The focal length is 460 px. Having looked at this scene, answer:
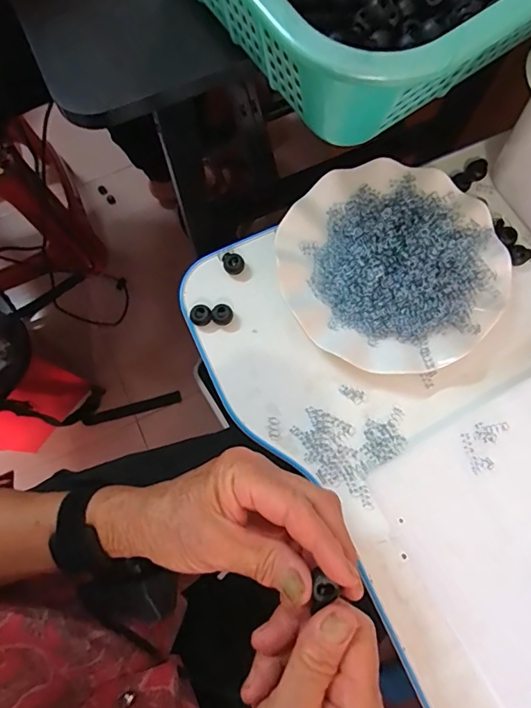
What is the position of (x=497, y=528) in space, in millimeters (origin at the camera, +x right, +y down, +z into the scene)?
(174, 131, 347)

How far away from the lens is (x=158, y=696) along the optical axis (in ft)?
1.112

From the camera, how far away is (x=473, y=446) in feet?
1.166

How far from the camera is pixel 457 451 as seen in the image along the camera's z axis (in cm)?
35.7

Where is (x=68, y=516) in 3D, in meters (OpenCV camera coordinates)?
(-0.127, 0.105, 0.299)

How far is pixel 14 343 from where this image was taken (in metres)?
0.694

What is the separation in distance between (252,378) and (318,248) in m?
0.124

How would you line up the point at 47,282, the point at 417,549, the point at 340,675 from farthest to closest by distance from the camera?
1. the point at 47,282
2. the point at 417,549
3. the point at 340,675

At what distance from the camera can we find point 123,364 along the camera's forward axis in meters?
1.068

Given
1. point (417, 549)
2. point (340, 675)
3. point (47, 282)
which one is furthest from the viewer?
point (47, 282)

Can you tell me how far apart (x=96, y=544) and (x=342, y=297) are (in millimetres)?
253

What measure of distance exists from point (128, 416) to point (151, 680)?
727 mm

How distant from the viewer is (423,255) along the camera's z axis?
366mm

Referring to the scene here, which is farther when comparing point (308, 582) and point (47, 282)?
point (47, 282)

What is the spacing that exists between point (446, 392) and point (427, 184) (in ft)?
0.593

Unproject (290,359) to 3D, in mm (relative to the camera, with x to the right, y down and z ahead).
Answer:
(21, 4, 383)

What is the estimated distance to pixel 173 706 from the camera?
346mm

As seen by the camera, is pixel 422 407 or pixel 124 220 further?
pixel 124 220

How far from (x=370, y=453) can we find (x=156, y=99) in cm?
30.8

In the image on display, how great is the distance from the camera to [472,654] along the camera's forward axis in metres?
0.333

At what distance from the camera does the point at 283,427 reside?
0.370 meters

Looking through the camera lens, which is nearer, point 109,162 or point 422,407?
point 422,407

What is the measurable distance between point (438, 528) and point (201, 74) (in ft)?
1.240
